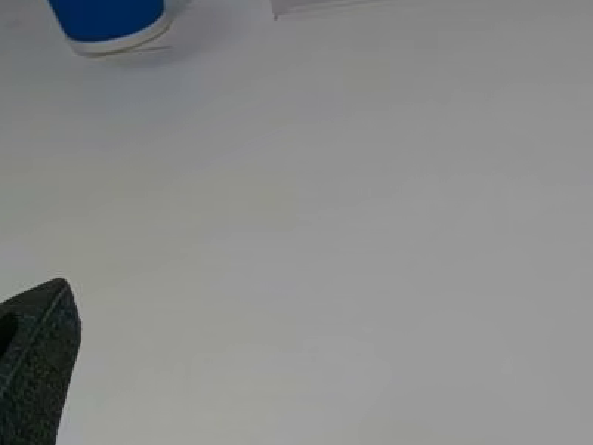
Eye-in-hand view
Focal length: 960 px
- Which one is closer to the lens, pixel (525, 442) or pixel (358, 325), in this image? Reply in plain English.
- The nearer to the camera, of pixel (525, 442) and pixel (358, 325), is pixel (525, 442).
- From this vantage point, how far off is pixel (562, 141)? [cm] Reply in plain English.
- The depth of pixel (562, 141) is 39.3 centimetres.
- Between pixel (562, 141) and pixel (37, 166), how far is it? [cm] Reply in plain English.
- Pixel (37, 166) and pixel (562, 141) are 24.0 centimetres apart.
- Need to know the nearer one: pixel (151, 121) or pixel (129, 373). Reply in plain English.
- Of pixel (151, 121) and pixel (129, 373), the one in front from the camera's view is pixel (129, 373).
- how far away is pixel (37, 166) from the camera in this shot
[cm] Reply in plain English.
- In camera coordinates, pixel (37, 166) has a depth of 46.2 centimetres.
- Find the depth of pixel (240, 87). [cm] Reply in plain English.
- From where the picture was taken, pixel (240, 87) is about 49.1 centimetres away.
- How long would a straight line from pixel (358, 325) to pixel (129, 373) be? [cm] Reply in plain English.
- The straight-line distance between pixel (358, 325) and pixel (129, 373) is 8.0 centimetres.
